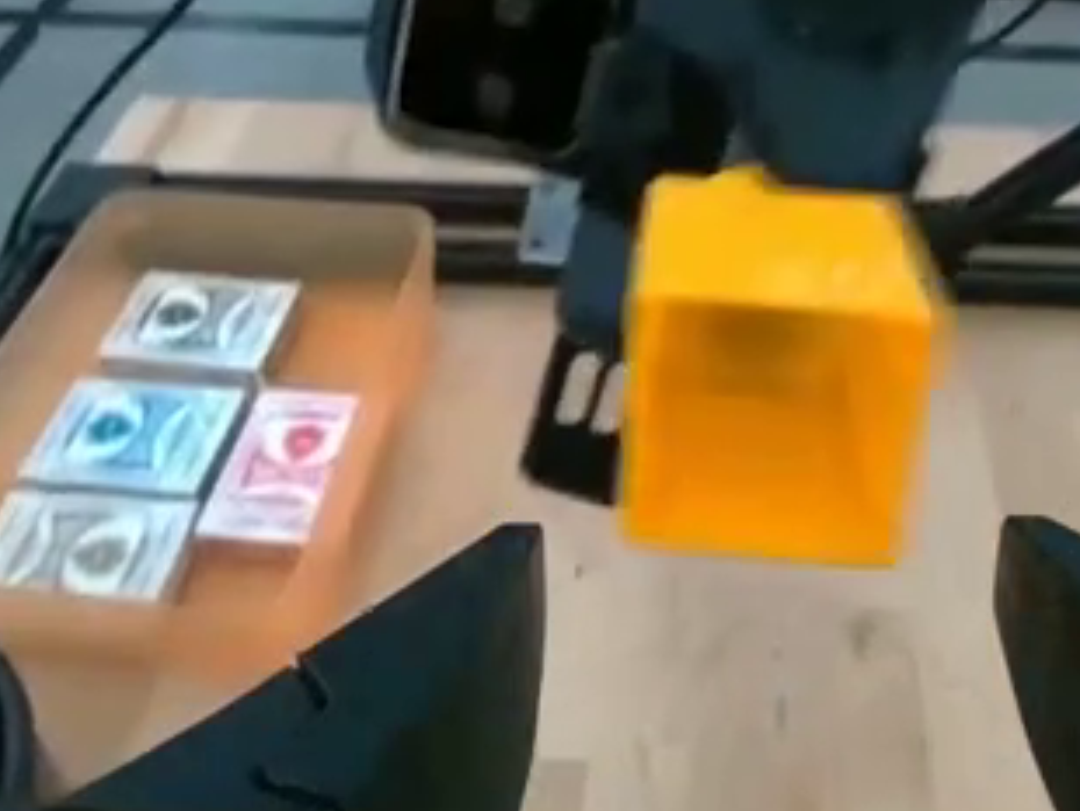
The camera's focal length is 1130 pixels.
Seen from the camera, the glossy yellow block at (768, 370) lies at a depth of 117 millimetres.
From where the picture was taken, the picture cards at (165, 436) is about 549 millimetres away.
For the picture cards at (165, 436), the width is 90 millimetres.
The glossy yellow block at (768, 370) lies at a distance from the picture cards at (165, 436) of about 502 millimetres.
